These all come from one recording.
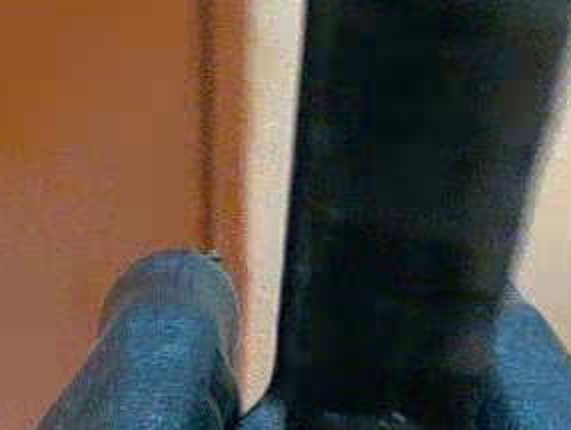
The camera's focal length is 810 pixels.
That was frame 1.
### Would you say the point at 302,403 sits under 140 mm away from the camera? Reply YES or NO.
YES

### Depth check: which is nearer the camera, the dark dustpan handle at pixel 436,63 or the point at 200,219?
the dark dustpan handle at pixel 436,63

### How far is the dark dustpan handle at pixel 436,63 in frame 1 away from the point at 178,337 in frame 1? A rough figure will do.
33 mm

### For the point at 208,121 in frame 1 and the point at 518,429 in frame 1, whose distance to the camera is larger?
the point at 208,121 in frame 1

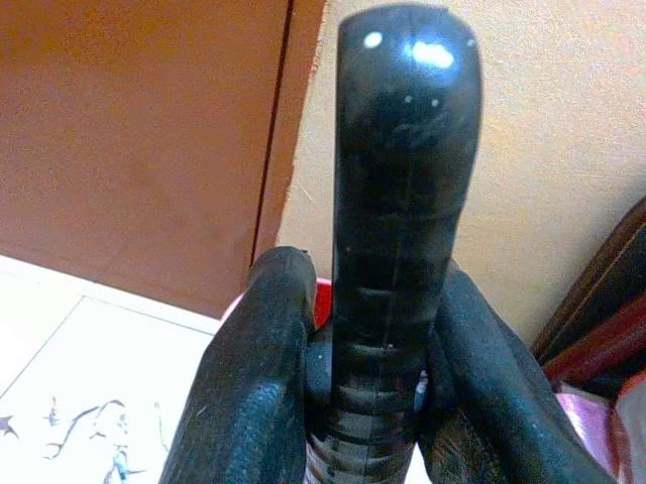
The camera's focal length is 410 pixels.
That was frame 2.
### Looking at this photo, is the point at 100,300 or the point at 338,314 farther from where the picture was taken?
the point at 100,300

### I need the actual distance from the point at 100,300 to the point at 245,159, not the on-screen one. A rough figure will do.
552 mm

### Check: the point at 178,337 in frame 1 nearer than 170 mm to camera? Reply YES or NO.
YES

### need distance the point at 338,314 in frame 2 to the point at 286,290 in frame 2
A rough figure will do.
13 mm

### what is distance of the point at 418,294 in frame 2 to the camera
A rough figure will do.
58 mm

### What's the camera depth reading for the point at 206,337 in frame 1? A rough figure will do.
73 mm

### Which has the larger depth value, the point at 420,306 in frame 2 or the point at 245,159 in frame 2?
the point at 245,159 in frame 2

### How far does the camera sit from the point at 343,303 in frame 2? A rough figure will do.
60 mm

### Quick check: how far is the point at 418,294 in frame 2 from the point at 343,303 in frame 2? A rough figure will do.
11 mm

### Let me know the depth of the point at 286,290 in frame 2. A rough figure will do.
72 mm

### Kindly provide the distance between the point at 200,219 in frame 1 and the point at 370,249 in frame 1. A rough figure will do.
667 mm

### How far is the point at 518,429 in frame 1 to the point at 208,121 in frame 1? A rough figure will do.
616 mm

